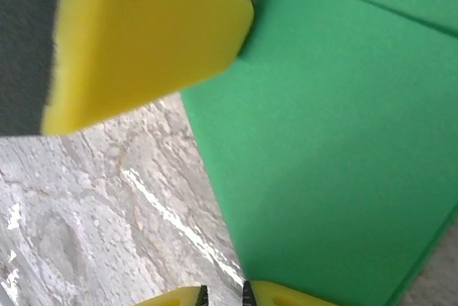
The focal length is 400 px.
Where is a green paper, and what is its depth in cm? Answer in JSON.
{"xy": [352, 126], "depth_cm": 7.1}
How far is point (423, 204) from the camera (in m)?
0.07
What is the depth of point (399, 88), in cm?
6.5
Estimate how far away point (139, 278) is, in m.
0.12
